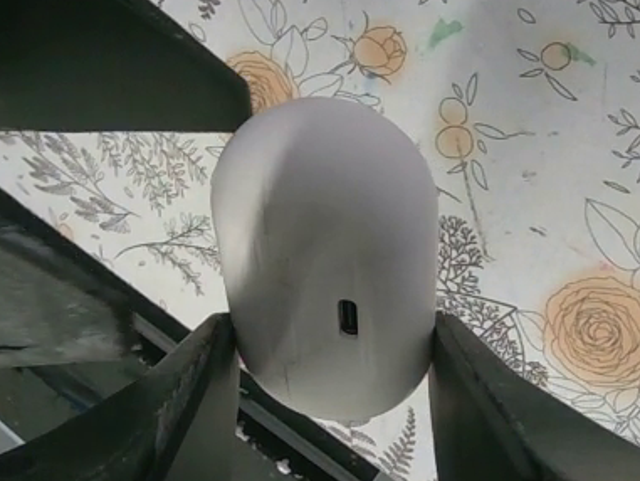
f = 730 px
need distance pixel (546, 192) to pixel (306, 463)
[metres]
Around 0.173 metres, point to point.
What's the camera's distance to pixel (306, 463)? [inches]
Approximately 12.9 inches.
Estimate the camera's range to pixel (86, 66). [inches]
The depth is 6.9 inches.
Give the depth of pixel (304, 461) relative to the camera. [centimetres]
Depth: 32.9 centimetres.
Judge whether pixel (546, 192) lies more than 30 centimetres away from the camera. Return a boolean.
false
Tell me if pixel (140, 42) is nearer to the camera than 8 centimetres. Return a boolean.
false
